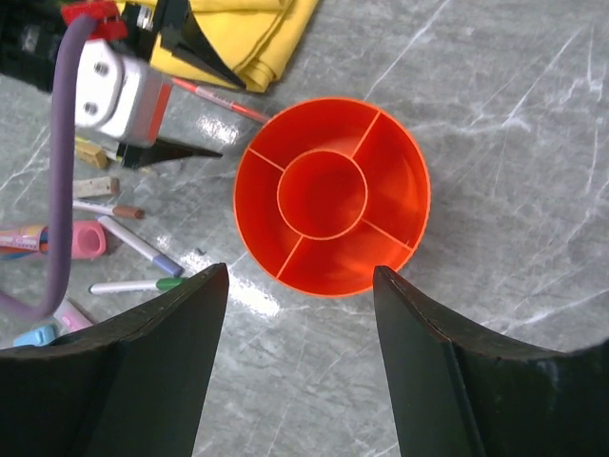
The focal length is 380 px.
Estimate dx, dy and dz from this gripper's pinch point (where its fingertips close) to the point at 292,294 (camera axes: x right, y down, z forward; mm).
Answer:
(-14, 50, 229)

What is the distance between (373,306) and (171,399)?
286mm

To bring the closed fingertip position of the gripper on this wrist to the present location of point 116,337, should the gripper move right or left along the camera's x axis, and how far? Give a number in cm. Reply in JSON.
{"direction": "left", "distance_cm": 3.5}

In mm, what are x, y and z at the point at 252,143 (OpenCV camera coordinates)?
(-46, -64, 289)

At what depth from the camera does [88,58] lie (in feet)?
0.592

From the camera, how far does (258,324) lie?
1.266 ft

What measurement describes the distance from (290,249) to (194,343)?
240 mm

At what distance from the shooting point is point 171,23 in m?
0.234

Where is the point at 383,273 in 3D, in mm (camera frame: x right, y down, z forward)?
(25, 16, 130)

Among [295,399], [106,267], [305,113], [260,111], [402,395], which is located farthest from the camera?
[106,267]

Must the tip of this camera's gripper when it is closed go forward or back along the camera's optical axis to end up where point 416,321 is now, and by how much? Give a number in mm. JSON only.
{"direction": "back", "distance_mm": 62}

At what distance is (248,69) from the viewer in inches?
14.98

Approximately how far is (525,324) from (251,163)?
27.5 cm

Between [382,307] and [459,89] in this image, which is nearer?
[382,307]

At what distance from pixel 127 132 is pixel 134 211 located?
0.255 m

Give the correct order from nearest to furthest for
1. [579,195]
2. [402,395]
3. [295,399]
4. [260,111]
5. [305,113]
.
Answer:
[402,395], [305,113], [579,195], [295,399], [260,111]

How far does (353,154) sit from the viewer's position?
272mm

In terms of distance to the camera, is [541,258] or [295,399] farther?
[295,399]

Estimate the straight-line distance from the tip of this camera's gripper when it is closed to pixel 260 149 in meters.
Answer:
0.173

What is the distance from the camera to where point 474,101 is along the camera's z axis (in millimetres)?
347

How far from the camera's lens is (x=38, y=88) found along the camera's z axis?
247 millimetres

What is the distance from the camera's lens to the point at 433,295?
0.347 m

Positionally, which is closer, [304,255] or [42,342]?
[304,255]

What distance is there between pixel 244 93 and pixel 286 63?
0.186 ft

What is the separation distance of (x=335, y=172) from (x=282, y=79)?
131 mm

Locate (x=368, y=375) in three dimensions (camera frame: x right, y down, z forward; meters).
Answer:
(0.055, 0.143, 0.357)

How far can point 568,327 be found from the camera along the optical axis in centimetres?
31.9
